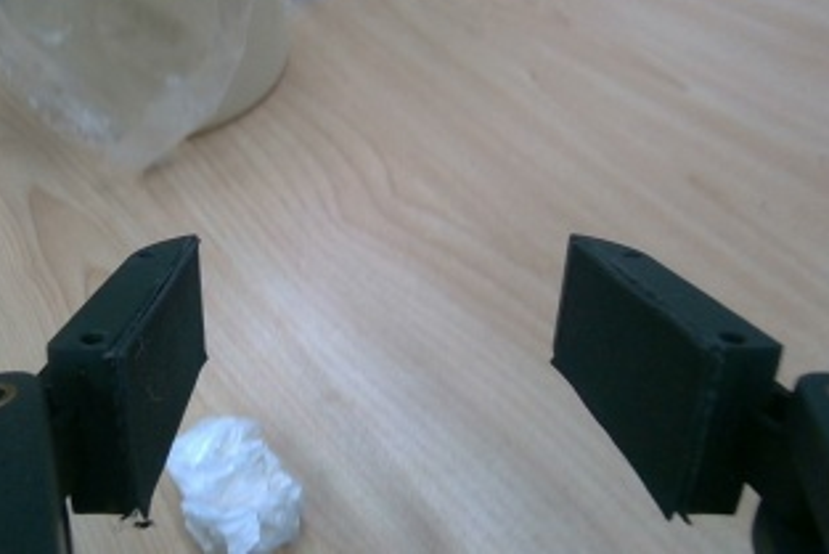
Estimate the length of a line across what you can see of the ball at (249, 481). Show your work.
Actual size ≈ 3.0 cm
Edge pixels: (181, 503), (287, 469)
Apparent size = sqrt((287 - 181)^2 + (503 - 469)^2) = 111 px
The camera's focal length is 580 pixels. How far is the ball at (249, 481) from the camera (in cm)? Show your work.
Distance from the camera = focal length * actual size / apparent size = 580 * 3.0 / 111 = 15.7 cm
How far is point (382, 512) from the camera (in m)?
0.17
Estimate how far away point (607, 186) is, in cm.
24.5
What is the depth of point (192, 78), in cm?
22.9
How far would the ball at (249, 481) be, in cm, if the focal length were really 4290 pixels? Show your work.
Distance from the camera = focal length * actual size / apparent size = 4290 * 3.0 / 111 = 115.9 cm
